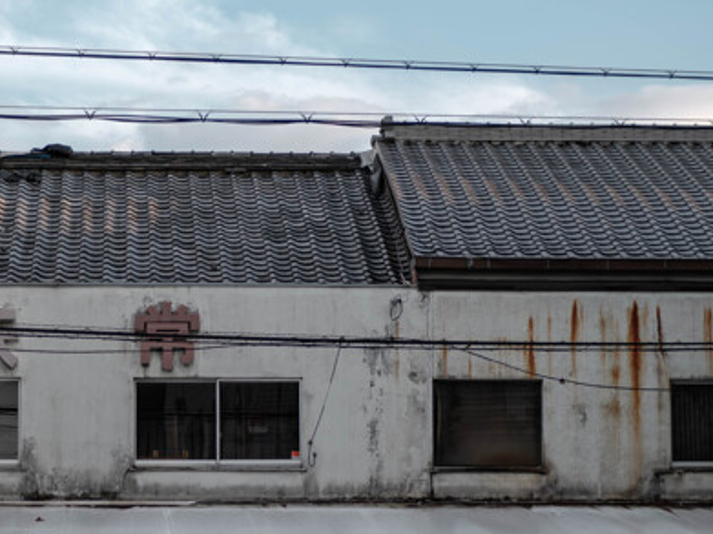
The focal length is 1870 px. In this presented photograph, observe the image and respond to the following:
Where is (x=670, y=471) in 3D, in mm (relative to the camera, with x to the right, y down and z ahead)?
(3934, 2564, 23502)

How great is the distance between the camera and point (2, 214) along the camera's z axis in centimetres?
2618

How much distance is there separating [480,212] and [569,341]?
9.27 feet

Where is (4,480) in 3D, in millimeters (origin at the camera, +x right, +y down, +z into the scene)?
(-4328, 2621, 22807)

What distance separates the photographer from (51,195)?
2709 cm

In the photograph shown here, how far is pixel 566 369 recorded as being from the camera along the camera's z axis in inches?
929

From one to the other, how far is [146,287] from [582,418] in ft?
18.7

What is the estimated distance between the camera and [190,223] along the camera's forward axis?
85.3 feet

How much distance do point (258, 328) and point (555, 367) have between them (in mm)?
3769

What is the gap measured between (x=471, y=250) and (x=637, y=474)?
11.5 feet

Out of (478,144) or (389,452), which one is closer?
(389,452)

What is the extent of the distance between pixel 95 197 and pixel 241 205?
2101 mm

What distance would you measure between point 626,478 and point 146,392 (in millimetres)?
6105

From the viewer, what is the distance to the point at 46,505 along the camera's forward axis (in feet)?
73.1

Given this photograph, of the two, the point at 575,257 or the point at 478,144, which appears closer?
the point at 575,257

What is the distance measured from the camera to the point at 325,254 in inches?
987

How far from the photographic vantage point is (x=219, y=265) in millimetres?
24278

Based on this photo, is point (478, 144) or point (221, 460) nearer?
point (221, 460)

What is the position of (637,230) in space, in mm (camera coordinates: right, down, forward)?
(3740, -480, 25135)

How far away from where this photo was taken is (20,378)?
75.8 feet

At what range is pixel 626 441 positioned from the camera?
23.5m
